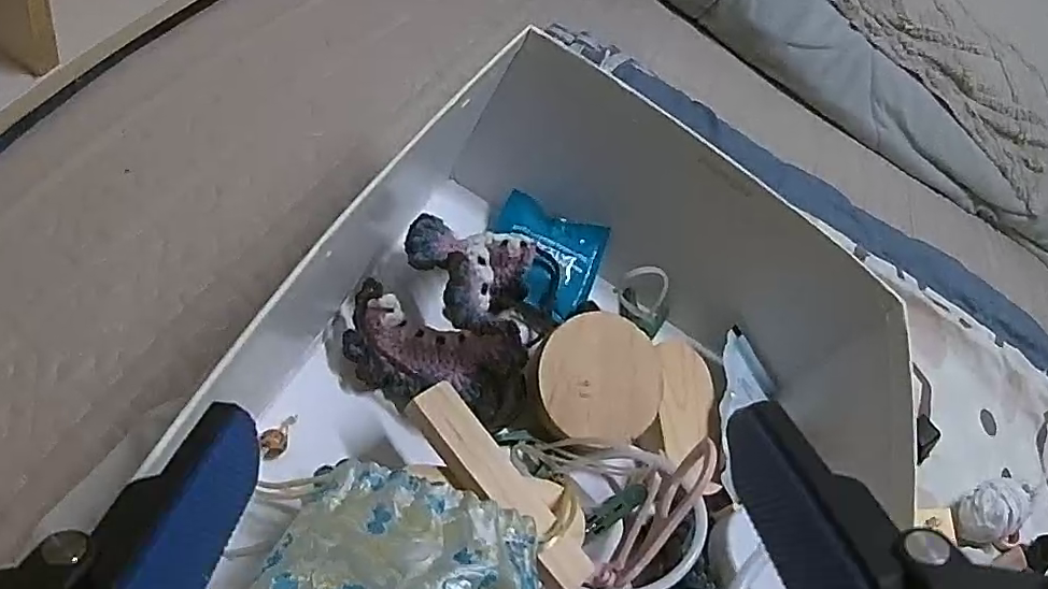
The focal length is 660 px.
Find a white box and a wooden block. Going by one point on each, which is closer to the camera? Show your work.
White box: pixel (546, 125), depth ≈ 34.4 cm
Wooden block: pixel (599, 372), depth ≈ 30.3 cm
Depths: 30.3 < 34.4
Closer: wooden block
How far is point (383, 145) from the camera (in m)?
0.409
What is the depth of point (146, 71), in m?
0.387
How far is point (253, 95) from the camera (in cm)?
40.1
